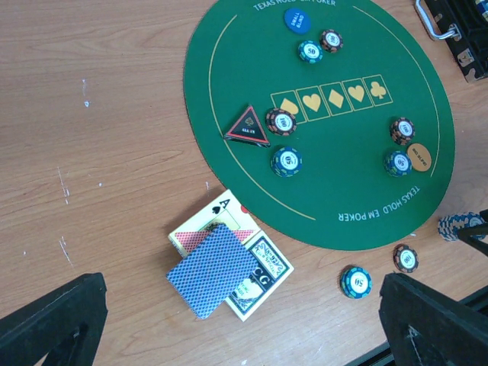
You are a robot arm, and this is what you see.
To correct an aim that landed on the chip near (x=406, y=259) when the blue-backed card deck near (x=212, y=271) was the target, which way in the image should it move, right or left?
left
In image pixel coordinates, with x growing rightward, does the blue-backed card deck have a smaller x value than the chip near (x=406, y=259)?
yes
